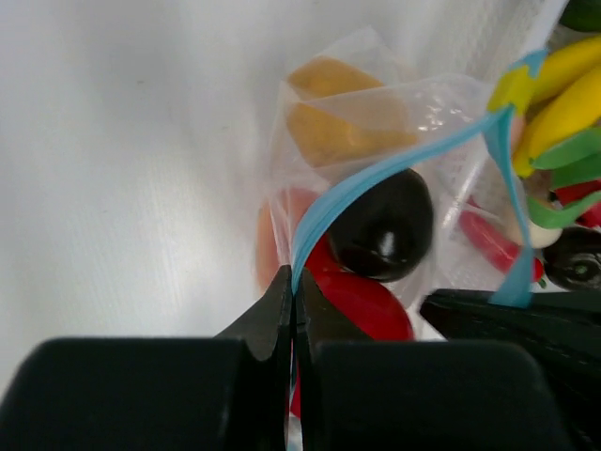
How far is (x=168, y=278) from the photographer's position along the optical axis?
0.34m

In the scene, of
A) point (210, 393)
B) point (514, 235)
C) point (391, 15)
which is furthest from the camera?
point (514, 235)

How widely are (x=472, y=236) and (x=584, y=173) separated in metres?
0.10

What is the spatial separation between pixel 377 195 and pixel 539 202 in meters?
0.22

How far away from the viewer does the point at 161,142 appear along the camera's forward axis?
0.31 metres

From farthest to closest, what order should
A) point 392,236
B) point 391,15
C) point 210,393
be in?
1. point 391,15
2. point 392,236
3. point 210,393

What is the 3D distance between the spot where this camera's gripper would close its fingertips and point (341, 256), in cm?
4.7

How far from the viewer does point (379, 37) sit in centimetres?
31.8

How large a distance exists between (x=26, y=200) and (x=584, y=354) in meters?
0.38

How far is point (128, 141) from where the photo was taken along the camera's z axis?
308 mm

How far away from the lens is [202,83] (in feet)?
1.00

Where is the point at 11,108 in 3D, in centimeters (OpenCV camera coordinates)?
(-23.1, -9.6, 28.8)

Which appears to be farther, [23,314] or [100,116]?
[23,314]

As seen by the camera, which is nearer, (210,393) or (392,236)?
(210,393)

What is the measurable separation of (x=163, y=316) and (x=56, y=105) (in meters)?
0.20

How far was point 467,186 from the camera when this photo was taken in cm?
25.3

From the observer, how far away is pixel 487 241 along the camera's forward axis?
0.35m

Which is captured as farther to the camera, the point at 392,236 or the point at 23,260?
the point at 23,260

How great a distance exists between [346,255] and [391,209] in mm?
33

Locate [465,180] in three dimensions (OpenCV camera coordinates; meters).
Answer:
(0.113, -0.033, 0.253)

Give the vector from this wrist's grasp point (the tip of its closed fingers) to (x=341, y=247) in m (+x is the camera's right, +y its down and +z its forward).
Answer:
(0.022, -0.010, 0.040)

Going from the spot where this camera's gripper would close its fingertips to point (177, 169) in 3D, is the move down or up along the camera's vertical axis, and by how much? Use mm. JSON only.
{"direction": "up", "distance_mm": 71}

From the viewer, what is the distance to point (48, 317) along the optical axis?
0.34 m

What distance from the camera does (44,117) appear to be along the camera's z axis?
0.963 ft

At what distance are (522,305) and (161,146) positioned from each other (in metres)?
0.29

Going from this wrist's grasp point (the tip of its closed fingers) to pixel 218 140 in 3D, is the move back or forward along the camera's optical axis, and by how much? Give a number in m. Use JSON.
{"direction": "forward", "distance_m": 0.170}

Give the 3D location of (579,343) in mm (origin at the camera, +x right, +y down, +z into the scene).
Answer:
(87, 36, 114)
